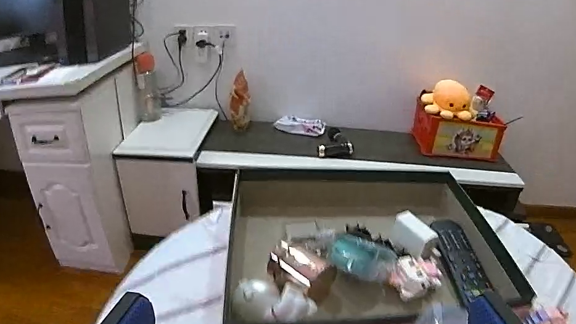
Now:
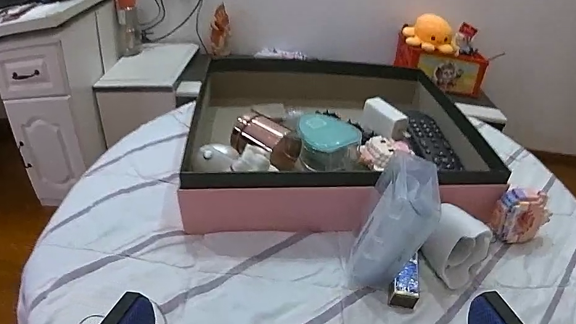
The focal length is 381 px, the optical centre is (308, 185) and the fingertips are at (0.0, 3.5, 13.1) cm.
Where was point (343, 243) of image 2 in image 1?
out of view
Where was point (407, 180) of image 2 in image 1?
out of view
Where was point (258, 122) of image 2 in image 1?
[294, 253]
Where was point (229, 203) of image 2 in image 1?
out of view
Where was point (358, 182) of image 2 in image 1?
[393, 321]
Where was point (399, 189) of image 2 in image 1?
out of view
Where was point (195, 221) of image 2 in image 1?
out of view
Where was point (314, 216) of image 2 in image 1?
out of view
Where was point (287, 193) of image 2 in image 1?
out of view
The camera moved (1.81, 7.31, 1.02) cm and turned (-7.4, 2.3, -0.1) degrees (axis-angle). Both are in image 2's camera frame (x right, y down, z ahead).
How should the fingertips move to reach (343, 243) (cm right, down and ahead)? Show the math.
Same point in image 1: out of view, so can't triangulate
Depth: about 29.6 cm
Right of the camera = (x - centre x) * depth / focal length = (343 - 308) * 29.6 / 381 = 2.7 cm
Down from the camera = (y - centre y) * depth / focal length = (243 - 185) * 29.6 / 381 = 4.5 cm
From the fingertips = (right, down, depth) - fingertips = (2.7, 4.5, 29.6) - (0.0, 3.5, 13.1) = (2.7, 1.0, 16.5) cm
Would closing now pinch that exact spot? no
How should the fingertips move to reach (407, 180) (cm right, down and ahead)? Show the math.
Same point in image 1: out of view, so can't triangulate
Depth: about 22.8 cm
Right of the camera: about 6.1 cm
Down from the camera: about -0.3 cm
From the fingertips = (right, down, depth) - fingertips = (6.1, -0.3, 22.8) - (0.0, 3.5, 13.1) = (6.1, -3.8, 9.7) cm
Would closing now pinch that exact spot? no
